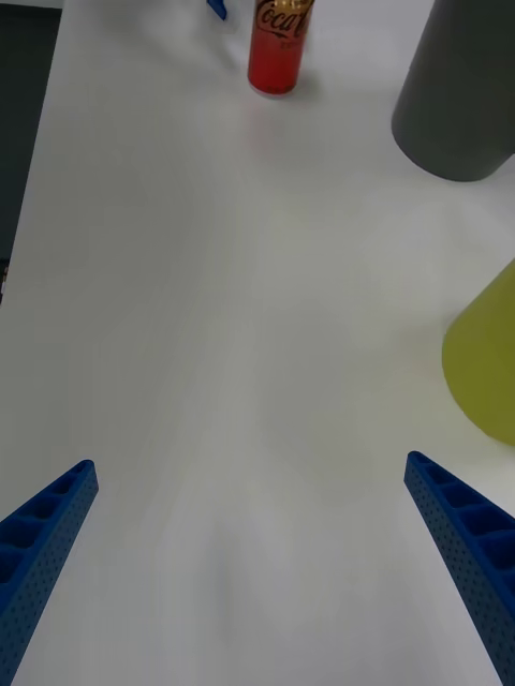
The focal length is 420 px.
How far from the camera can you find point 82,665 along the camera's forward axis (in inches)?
10.76

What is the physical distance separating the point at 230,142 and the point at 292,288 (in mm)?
200

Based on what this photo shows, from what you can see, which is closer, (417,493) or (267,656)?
(417,493)

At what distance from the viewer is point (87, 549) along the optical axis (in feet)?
0.979

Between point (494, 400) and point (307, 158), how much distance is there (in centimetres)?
33.3

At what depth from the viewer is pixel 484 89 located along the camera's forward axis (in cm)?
42.1

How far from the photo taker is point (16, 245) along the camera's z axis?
1.234ft

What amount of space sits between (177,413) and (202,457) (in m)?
0.041

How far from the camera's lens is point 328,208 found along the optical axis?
1.546 ft

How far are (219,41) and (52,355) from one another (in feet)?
1.528

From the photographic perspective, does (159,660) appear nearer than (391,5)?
Yes

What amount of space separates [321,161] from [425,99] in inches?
5.17

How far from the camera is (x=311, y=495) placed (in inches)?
13.65

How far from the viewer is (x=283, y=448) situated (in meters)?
0.356

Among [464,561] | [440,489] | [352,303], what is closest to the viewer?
[464,561]

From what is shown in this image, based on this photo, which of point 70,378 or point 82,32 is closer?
point 70,378

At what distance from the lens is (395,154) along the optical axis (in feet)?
1.734

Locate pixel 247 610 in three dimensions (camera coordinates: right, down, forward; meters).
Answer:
(-0.004, 0.194, 0.307)

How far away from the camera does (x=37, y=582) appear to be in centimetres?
10.7

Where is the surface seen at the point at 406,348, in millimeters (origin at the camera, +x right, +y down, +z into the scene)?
(152, 3, 418)

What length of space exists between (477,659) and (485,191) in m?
0.504

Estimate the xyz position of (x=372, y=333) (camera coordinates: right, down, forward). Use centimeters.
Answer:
(11.8, -1.2, 41.7)

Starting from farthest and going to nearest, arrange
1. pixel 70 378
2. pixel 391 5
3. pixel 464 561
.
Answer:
pixel 391 5, pixel 70 378, pixel 464 561
